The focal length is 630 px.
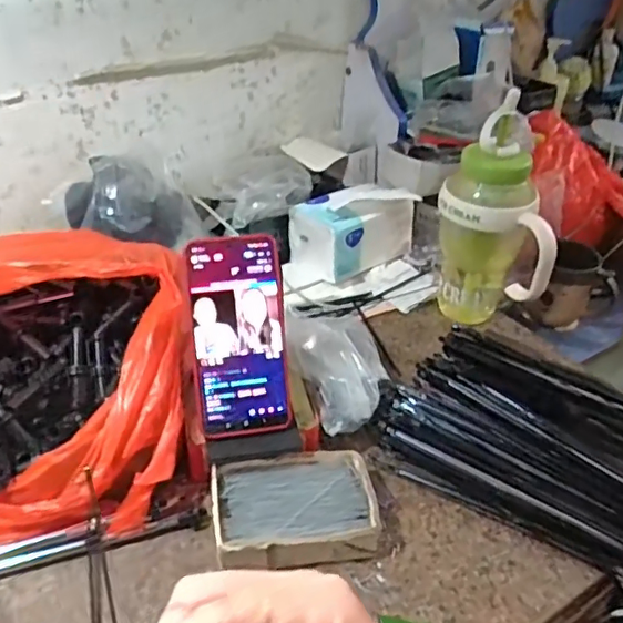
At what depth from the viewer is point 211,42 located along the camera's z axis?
784 mm

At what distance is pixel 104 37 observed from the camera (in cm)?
72.6

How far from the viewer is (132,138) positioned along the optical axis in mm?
798

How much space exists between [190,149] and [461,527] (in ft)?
1.932

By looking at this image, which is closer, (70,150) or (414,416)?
(414,416)

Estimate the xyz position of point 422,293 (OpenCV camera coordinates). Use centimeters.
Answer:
(14.5, -2.4, 81.7)

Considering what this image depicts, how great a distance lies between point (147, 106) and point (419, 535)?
0.599 meters

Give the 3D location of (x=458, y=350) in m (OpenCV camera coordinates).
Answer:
(0.150, 0.040, 0.639)

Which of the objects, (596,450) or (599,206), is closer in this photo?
(596,450)

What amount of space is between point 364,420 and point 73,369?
0.872ft

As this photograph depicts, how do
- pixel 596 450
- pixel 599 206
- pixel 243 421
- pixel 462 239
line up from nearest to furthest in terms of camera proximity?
1. pixel 243 421
2. pixel 596 450
3. pixel 462 239
4. pixel 599 206

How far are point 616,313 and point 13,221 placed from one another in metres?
0.804

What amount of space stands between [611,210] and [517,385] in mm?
445

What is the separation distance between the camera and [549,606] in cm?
47.5

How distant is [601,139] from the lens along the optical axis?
1055mm

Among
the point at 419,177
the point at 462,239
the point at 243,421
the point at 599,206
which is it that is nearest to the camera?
the point at 243,421

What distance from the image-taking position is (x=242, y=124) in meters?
0.881

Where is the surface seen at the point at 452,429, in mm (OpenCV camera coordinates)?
(134, 112, 594)

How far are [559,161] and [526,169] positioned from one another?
0.294 meters

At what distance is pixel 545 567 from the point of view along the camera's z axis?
1.677 ft

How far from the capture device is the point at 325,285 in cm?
79.3

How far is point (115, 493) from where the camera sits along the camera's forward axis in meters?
0.502

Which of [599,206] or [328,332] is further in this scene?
[599,206]
